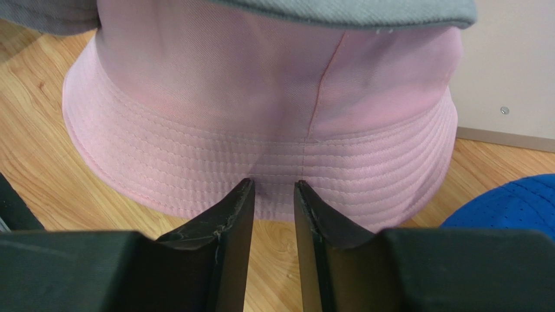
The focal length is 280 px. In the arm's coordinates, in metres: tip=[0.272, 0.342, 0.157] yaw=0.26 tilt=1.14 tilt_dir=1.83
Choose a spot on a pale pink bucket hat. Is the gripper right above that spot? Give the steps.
Pale pink bucket hat: pixel (260, 97)
Spot straight below the gripper: (272, 187)
Offset right in the picture ≈ -0.005 m
Offset up in the picture ≈ 0.032 m
Picture right, in the arm's axes = (cos(yaw), sin(yaw)) = (cos(0.26), sin(0.26)) = (0.966, 0.257)
Picture up, in the arm's axes = (-sin(yaw), cos(yaw)) = (-0.257, 0.966)
Move = offset right × picture right + offset up × picture up = -0.005 × (0.966, 0.257) + 0.032 × (-0.257, 0.966) = (-0.013, 0.030) m
Target = tip + move = (0.272, 0.342) + (-0.013, 0.030) = (0.259, 0.372) m
Length of the move = √((-0.013)² + 0.030²) = 0.033 m
Lined up (within 0.02 m)? 0.033 ≥ 0.02, so no
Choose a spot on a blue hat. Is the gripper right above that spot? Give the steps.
Blue hat: pixel (514, 205)
Spot straight below the gripper: (272, 187)
Offset right in the picture ≈ 0.096 m
Offset up in the picture ≈ -0.013 m
Picture right, in the arm's axes = (cos(yaw), sin(yaw)) = (cos(0.26), sin(0.26)) = (0.966, 0.257)
Picture up, in the arm's axes = (-sin(yaw), cos(yaw)) = (-0.257, 0.966)
Move = offset right × picture right + offset up × picture up = 0.096 × (0.966, 0.257) + (-0.013) × (-0.257, 0.966) = (0.096, 0.012) m
Target = tip + move = (0.272, 0.342) + (0.096, 0.012) = (0.368, 0.354) m
Length of the move = √(0.096² + 0.012²) = 0.097 m
Lined up (within 0.02 m)? 0.097 ≥ 0.02, so no
